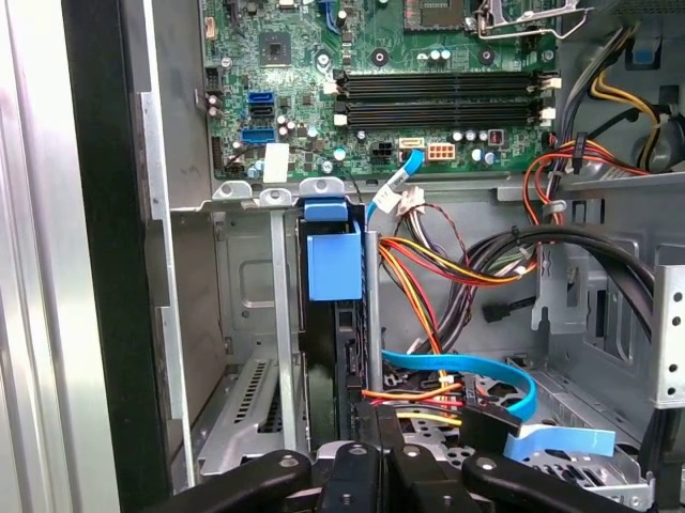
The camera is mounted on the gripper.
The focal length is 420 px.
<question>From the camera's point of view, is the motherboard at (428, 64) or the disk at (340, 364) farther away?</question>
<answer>motherboard</answer>
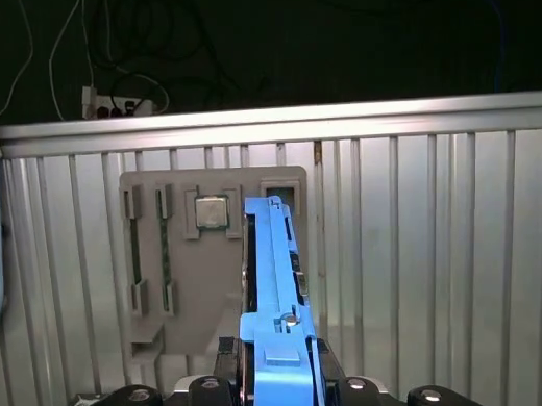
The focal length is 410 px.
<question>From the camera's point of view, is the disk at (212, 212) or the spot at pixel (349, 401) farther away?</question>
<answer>disk at (212, 212)</answer>
